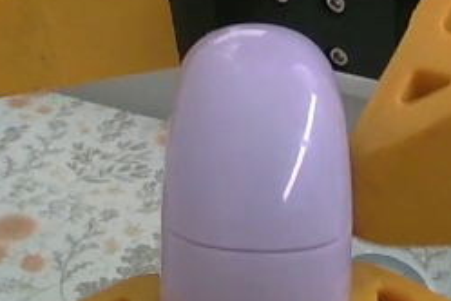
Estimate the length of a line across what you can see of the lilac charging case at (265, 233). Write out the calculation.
Real size ≈ 1.9 cm
Opposite edges: (162, 233), (350, 233)
Size in pixels = 350 − 162 = 188 px
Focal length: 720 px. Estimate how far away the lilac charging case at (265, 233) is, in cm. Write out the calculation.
Depth = focal length × real size / size in pixels = 720 × 1.9 / 188 = 7.3 cm
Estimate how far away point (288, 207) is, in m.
0.067
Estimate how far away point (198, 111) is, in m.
0.072
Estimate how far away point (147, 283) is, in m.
0.087
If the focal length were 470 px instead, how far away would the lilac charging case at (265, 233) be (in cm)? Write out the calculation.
Depth = focal length × real size / size in pixels = 470 × 1.9 / 188 = 4.8 cm
